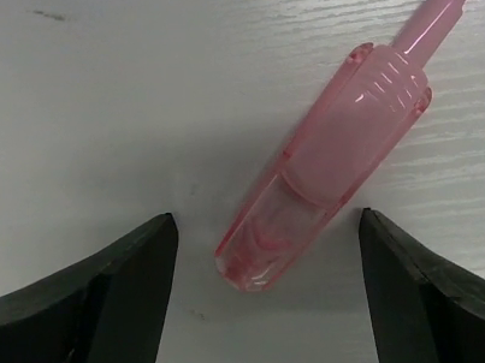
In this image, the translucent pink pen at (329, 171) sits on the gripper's right.
